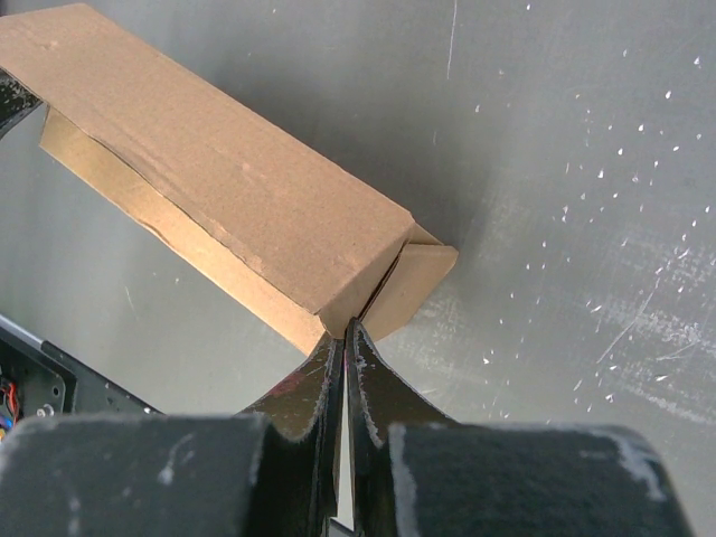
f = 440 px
**For this image, determine the depth of the point at (479, 226). Give it in centimeters.**
21.7

**For this image, determine the depth of the point at (576, 151). Give it in centimeters.**
19.6

**For this image, determine the depth of the point at (590, 356). Give it in centimeters.**
20.2

**For this image, determine the depth of the point at (571, 246). Give it in centimeters.**
20.1

**For this image, determine the depth of the point at (339, 311). Give it in centimeters.**
12.6

**For this image, determine the depth of the point at (431, 396). Give it in centimeters.**
23.6

**Estimate how far from the lens the point at (371, 165) is. Give it in centimeters.**
23.6

**Kindly provide the distance between the point at (431, 396) and the point at (590, 356). Give it in centimeters.**
8.1

